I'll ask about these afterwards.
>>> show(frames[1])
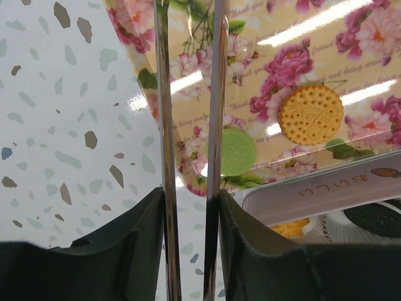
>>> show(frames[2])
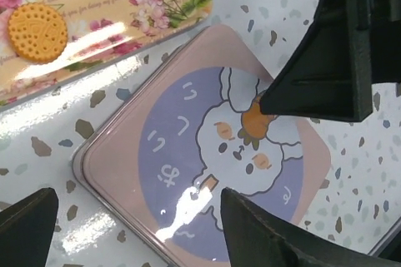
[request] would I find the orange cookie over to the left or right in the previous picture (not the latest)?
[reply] right
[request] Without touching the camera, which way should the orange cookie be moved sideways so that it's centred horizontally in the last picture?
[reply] right
